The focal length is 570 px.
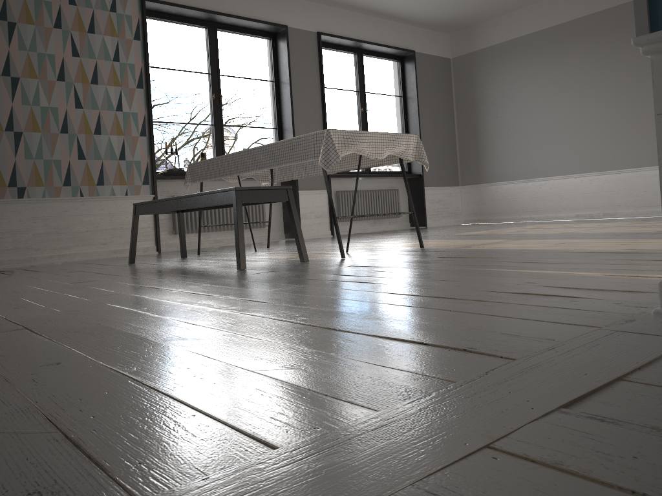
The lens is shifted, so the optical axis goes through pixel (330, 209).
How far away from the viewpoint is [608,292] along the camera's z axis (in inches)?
62.1

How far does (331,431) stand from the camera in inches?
26.9

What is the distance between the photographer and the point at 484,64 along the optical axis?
857 centimetres

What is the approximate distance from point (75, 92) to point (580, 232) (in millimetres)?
4668

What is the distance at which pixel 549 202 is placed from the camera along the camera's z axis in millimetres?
7854

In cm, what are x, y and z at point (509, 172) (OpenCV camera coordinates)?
(260, -53, 831)

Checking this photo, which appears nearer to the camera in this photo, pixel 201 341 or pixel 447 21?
pixel 201 341

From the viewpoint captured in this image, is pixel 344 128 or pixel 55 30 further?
pixel 344 128

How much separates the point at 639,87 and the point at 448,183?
2916 millimetres

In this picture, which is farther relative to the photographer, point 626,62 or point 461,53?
point 461,53

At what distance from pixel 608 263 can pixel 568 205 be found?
5763mm

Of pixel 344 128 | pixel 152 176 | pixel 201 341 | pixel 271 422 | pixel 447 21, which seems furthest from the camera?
pixel 344 128

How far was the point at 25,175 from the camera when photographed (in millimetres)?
5089

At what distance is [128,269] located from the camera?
375 cm

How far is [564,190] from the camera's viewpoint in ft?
25.2

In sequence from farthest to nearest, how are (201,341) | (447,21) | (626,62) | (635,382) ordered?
(447,21), (626,62), (201,341), (635,382)

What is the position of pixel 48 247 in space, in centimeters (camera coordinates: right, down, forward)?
(-256, 35, 517)

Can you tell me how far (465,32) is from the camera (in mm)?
8814

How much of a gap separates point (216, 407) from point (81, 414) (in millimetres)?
197

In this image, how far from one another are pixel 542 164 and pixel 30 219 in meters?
6.31

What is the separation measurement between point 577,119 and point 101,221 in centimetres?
594

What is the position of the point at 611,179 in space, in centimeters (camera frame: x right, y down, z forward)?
(353, -37, 720)

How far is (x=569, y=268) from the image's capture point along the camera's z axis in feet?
7.17
